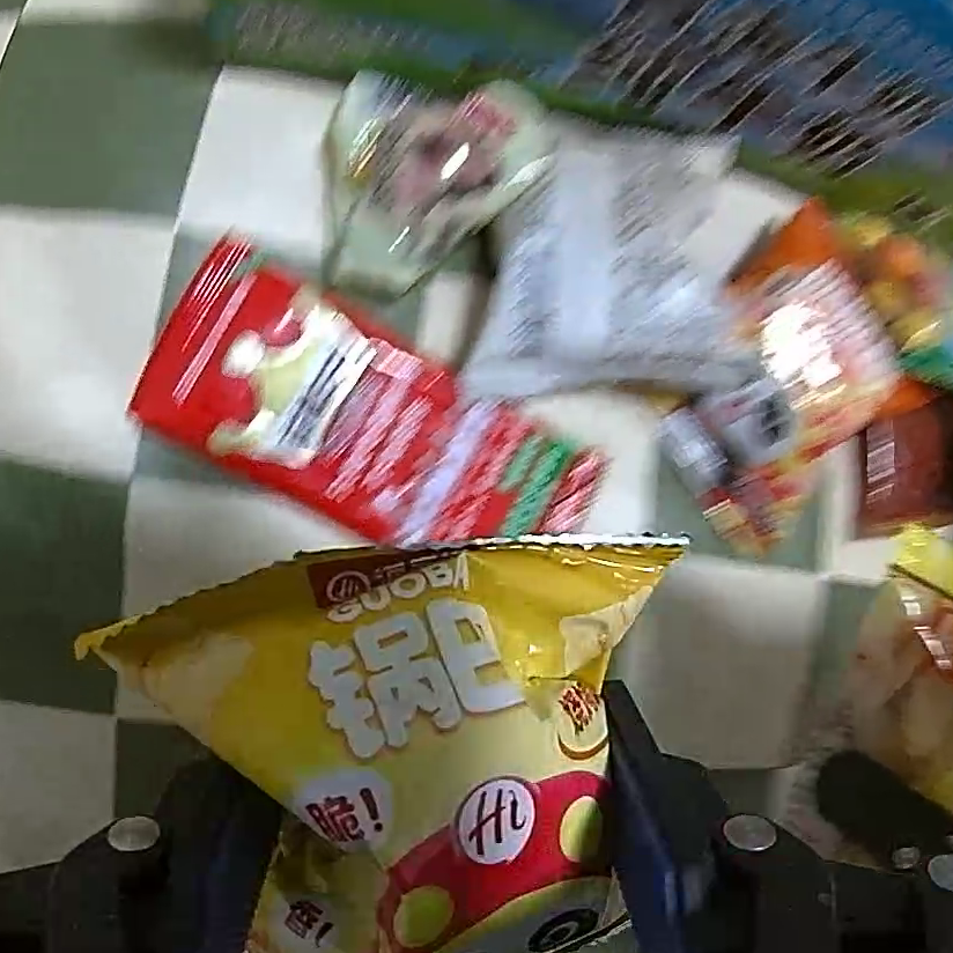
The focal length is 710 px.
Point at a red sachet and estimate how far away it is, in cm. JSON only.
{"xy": [363, 433], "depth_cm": 16.7}
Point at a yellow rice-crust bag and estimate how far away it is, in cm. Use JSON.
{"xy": [433, 768], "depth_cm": 8.1}
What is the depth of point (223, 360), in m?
0.161
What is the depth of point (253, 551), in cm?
16.5
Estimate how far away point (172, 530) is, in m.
0.163
